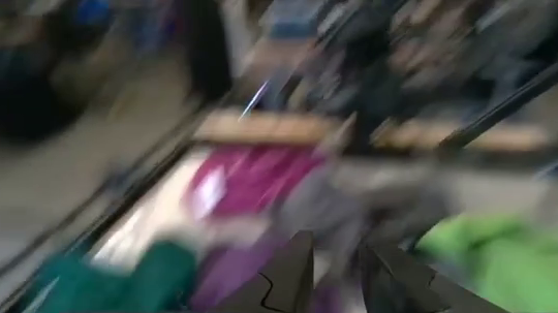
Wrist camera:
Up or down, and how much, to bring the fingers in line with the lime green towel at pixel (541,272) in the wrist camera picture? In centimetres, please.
down 15.6 centimetres

